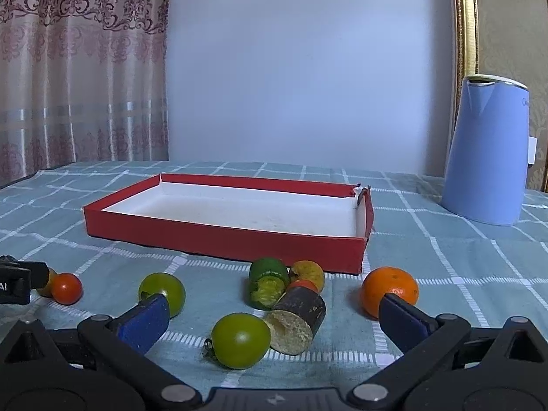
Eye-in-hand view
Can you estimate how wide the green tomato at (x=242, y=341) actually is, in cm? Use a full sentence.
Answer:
The span of the green tomato at (x=242, y=341) from edge to edge is 3.2 cm.
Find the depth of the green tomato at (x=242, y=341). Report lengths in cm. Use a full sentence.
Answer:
The estimated depth of the green tomato at (x=242, y=341) from the camera is 16.9 cm.
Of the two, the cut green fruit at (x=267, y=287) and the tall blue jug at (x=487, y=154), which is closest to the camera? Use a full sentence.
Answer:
In this photo, of the cut green fruit at (x=267, y=287) and the tall blue jug at (x=487, y=154), the one closer to the camera is the cut green fruit.
